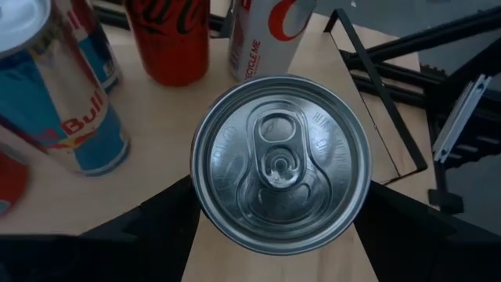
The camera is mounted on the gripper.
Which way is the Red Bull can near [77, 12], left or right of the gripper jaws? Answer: Left.
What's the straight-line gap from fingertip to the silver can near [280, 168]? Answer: 0.030 m.
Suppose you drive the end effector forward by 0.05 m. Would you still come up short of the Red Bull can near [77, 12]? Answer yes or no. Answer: Yes.
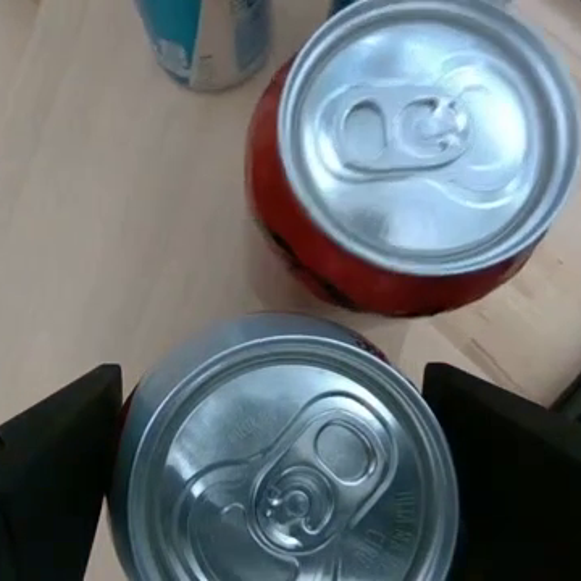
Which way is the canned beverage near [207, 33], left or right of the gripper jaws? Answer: Left.
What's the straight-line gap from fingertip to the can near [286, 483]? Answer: 0.028 m.
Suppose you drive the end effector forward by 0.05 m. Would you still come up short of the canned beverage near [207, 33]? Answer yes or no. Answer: Yes.
